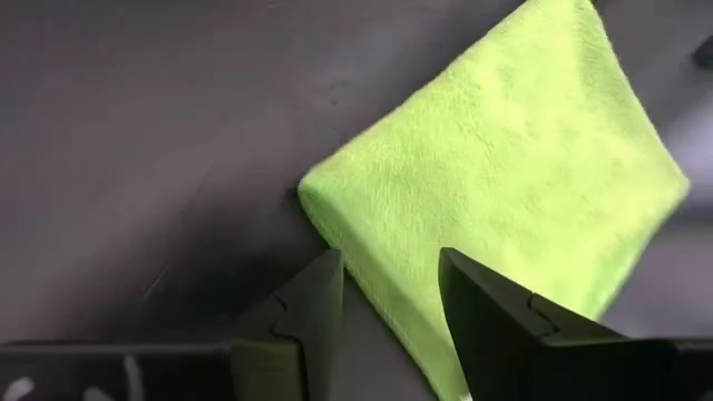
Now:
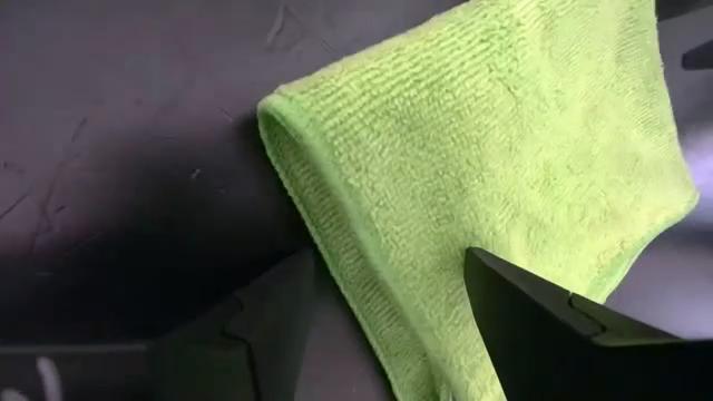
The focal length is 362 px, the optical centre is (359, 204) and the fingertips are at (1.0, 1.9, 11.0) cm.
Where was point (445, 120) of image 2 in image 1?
[431, 172]
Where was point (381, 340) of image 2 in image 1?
[414, 341]
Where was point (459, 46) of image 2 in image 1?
[433, 116]
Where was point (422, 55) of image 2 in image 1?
[407, 129]
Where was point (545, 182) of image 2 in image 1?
[528, 199]
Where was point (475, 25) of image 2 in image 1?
[444, 97]
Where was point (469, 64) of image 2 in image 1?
[443, 128]
